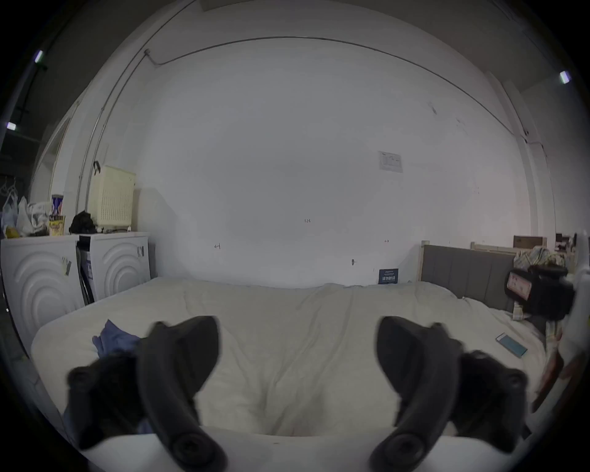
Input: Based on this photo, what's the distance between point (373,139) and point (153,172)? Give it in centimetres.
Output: 193.1cm
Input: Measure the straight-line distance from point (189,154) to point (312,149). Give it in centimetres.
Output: 100.5cm
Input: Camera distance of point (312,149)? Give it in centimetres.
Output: 119.0cm
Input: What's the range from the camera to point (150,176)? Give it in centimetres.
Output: 117.5cm
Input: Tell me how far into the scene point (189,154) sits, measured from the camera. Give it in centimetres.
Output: 117.7cm
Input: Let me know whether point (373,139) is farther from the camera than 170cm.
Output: Nope
